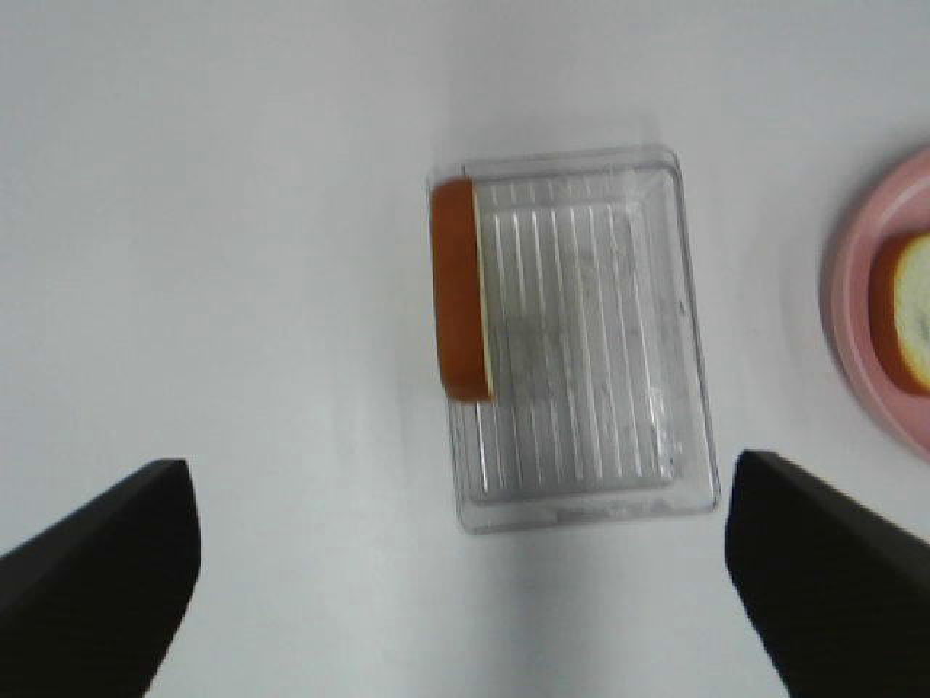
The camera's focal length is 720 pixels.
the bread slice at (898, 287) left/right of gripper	right
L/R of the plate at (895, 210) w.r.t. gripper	right
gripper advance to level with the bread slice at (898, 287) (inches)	10.6
